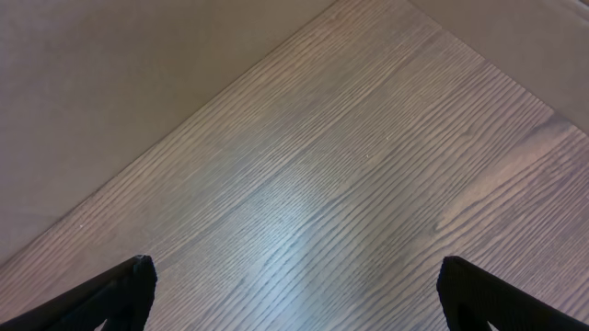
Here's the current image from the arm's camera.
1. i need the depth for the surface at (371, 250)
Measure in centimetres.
Estimated at 40.9 centimetres.
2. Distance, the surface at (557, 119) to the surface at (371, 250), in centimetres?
Around 33.8 centimetres.
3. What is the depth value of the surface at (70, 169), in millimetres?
Roughly 402 millimetres.
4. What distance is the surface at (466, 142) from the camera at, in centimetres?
That's 43.8 centimetres.
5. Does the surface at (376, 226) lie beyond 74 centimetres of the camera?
No.
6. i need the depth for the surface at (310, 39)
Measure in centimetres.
51.1 centimetres from the camera.
